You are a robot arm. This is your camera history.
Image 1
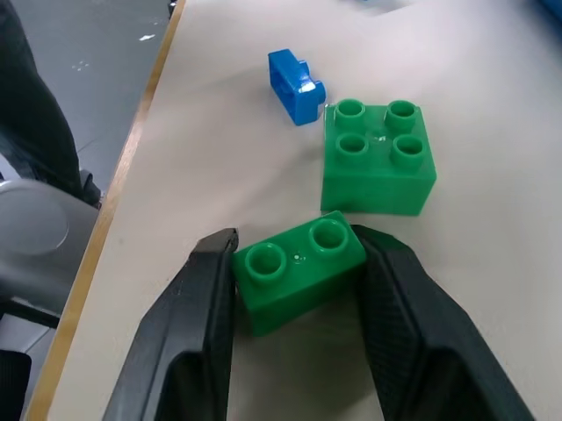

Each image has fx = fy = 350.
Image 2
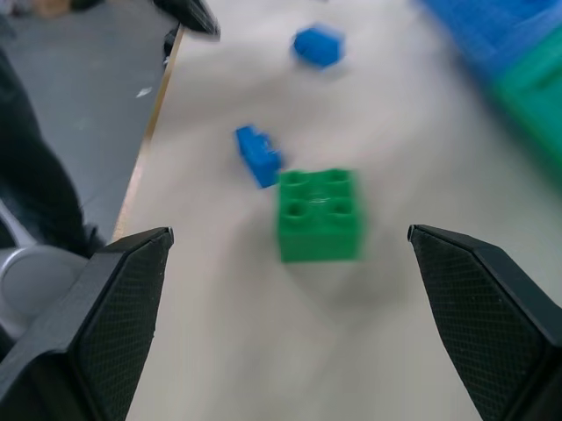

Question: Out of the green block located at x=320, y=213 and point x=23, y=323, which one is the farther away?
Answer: point x=23, y=323

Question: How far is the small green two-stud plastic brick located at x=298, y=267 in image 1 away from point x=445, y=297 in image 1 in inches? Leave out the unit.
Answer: 1.2

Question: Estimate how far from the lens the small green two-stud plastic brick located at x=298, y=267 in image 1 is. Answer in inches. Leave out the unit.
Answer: 3.2

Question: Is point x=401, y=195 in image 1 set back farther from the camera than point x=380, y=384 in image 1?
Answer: yes

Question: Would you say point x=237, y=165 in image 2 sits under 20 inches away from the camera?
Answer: yes

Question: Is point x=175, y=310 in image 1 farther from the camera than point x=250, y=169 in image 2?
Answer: no

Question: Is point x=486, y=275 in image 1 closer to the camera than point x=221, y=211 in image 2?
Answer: yes

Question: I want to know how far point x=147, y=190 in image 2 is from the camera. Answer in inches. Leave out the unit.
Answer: 7.2

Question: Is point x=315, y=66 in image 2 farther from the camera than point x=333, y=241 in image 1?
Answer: yes

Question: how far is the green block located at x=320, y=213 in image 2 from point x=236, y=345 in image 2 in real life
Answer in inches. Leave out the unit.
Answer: 2.3

